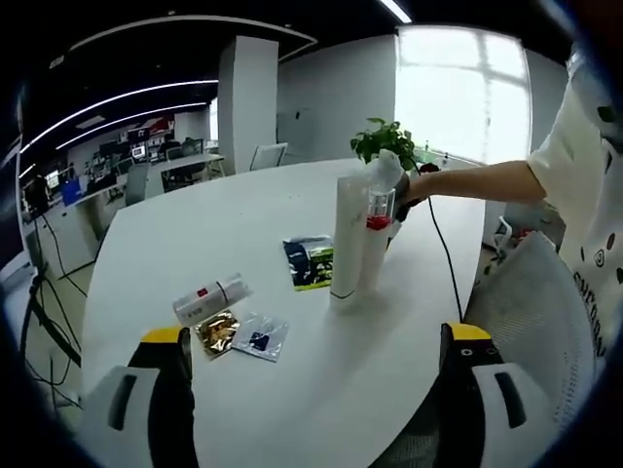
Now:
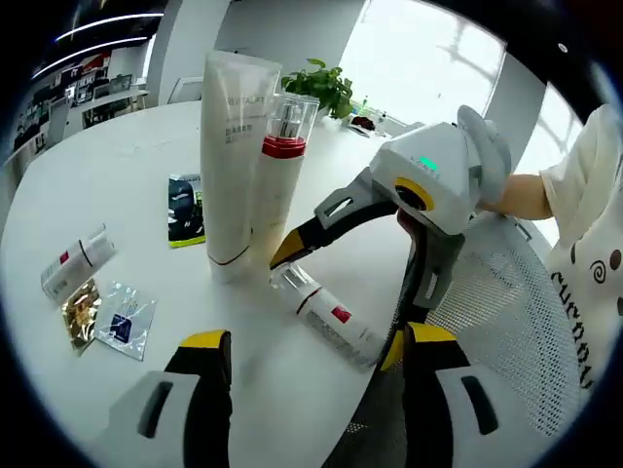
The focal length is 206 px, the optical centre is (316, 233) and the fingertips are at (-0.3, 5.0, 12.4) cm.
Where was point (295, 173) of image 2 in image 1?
[386, 237]
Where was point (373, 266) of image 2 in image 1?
[440, 293]
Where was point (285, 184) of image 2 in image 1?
[380, 246]
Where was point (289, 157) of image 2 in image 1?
[382, 228]
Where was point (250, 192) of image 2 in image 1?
[360, 253]
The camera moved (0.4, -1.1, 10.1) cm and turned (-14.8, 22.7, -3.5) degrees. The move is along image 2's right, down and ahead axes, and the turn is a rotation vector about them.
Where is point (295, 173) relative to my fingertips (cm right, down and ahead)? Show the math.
In image 1: (386, 237)
Lens distortion: too large to triangulate
Estimated depth ≈ 16.6 cm
Right of the camera ≈ -1.7 cm
Down from the camera ≈ -5.0 cm
Offset = (right, down, depth) - fingertips = (-1.7, -5.0, 16.6) - (-0.3, 5.0, 12.4) = (-1.4, -10.0, 4.2) cm
If I closed now, would that point be between the fingertips? no
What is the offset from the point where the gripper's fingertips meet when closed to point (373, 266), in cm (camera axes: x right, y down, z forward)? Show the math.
In image 1: (440, 293)
Lens distortion: too large to triangulate
Estimated depth ≈ 26.4 cm
Right of the camera ≈ 7.6 cm
Down from the camera ≈ 4.5 cm
Offset = (right, down, depth) - fingertips = (7.6, 4.5, 26.4) - (-0.3, 5.0, 12.4) = (7.9, -0.5, 14.0) cm
If I closed now, would that point be between the fingertips? no
